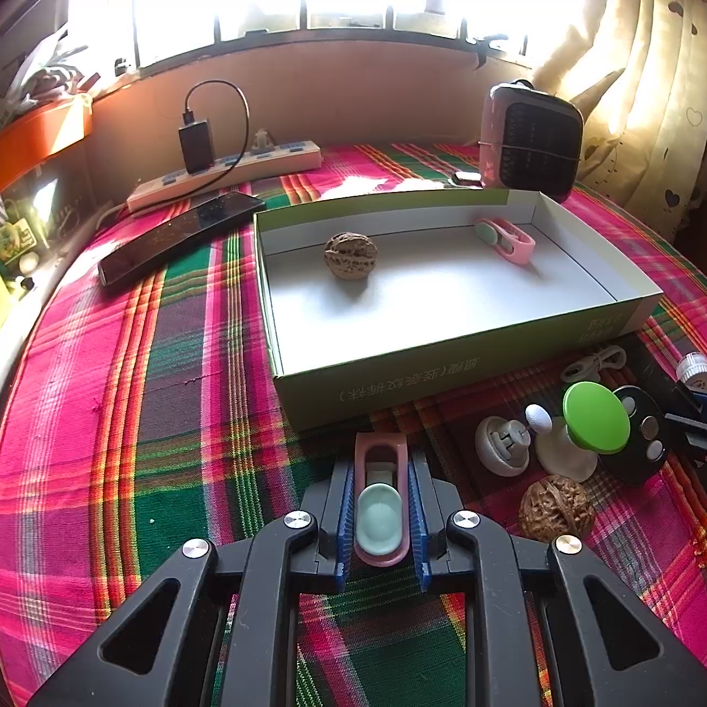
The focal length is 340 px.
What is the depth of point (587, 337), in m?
0.16
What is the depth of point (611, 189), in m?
0.56
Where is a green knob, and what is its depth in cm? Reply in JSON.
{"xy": [597, 423], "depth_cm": 10.6}
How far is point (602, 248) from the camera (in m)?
0.20
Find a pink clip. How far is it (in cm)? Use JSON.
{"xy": [510, 241], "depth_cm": 21.4}
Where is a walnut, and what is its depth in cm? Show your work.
Location: (350, 254)
Endpoints: (324, 250), (375, 262)
Size in pixels = sqrt((375 - 324)**2 + (262 - 250)**2) = 52 px
True size ~ 3.0 cm
Depth = focal length * true size / size in pixels = 340 * 3.0 / 52 = 19.6 cm
